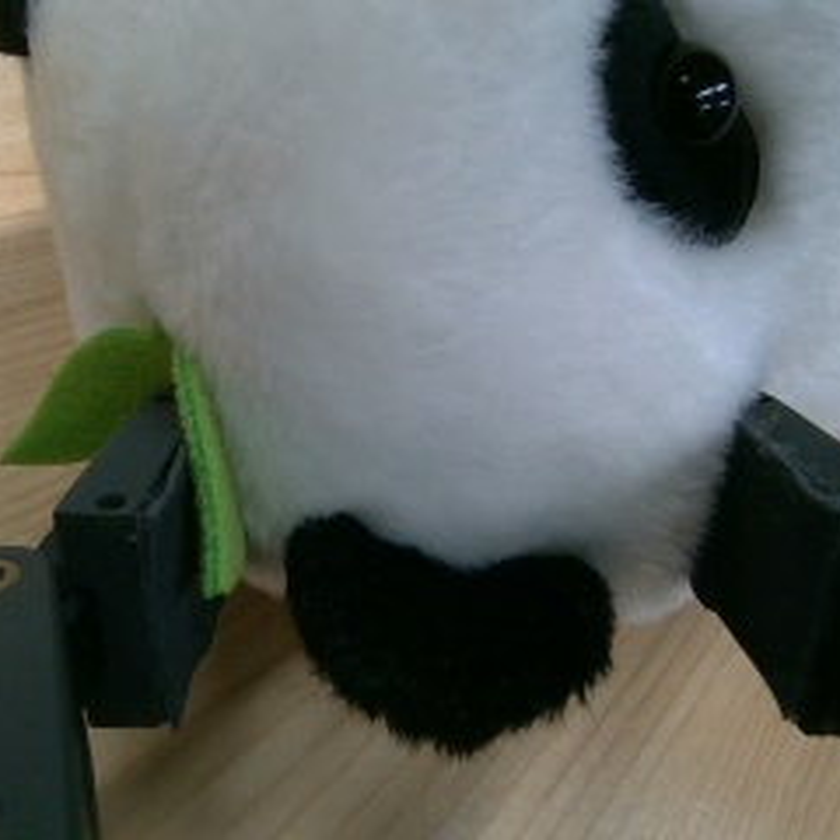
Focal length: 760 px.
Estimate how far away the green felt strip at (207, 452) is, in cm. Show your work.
Physical size ≈ 2.5 cm
Opposite edges: (195, 363), (227, 588)
Apparent size = √((227 − 195)² + (588 − 363)²) = 227 px
Depth = focal length × physical size ÷ apparent size = 760 × 2.5 ÷ 227 = 8.4 cm
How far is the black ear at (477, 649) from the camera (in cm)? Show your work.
Physical size ≈ 3.7 cm
Opposite edges: (296, 616), (603, 672)
Apparent size = √((603 − 296)² + (672 − 616)²) = 312 px
Depth = focal length × physical size ÷ apparent size = 760 × 3.7 ÷ 312 = 9.0 cm
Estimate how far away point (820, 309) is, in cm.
9.6
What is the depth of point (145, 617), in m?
0.070
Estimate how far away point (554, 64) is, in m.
0.077
